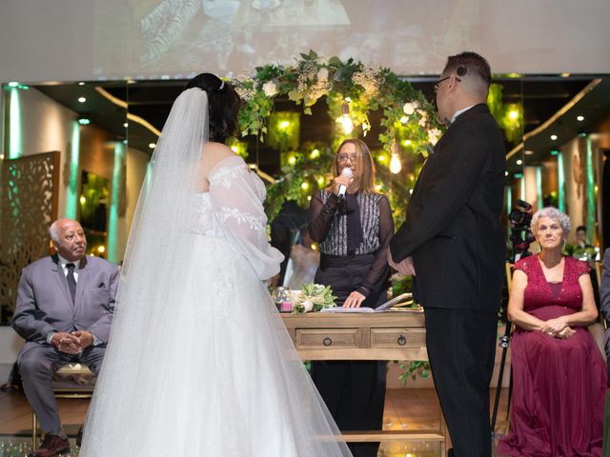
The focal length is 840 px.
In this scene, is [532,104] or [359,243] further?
[532,104]

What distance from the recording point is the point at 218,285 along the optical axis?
10.7ft

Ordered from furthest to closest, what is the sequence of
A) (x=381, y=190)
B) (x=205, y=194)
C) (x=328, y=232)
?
1. (x=381, y=190)
2. (x=328, y=232)
3. (x=205, y=194)

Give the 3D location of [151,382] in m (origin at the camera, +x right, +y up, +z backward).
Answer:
(-0.57, -0.57, -3.11)

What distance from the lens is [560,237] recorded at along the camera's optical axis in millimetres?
5496

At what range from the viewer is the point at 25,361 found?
17.2 feet

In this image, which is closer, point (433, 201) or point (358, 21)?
point (433, 201)

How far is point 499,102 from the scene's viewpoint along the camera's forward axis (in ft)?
24.7

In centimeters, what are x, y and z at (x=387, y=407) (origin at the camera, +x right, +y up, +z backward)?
(68, -147, -689)

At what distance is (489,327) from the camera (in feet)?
11.3

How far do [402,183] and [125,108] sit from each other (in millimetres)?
2638

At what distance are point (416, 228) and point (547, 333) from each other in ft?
7.46

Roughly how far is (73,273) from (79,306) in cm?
24

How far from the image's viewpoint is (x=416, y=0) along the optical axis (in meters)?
7.57

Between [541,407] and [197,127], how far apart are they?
2985mm

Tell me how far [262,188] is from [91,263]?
8.66 ft

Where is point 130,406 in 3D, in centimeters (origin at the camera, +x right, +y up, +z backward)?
(-65, -66, -310)

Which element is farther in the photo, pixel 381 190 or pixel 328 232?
pixel 381 190

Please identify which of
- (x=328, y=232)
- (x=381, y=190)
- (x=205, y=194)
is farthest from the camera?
(x=381, y=190)

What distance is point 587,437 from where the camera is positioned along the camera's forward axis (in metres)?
4.93

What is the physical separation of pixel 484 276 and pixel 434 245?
24 cm

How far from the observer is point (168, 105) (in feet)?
25.0

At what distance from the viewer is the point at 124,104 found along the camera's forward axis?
25.3ft
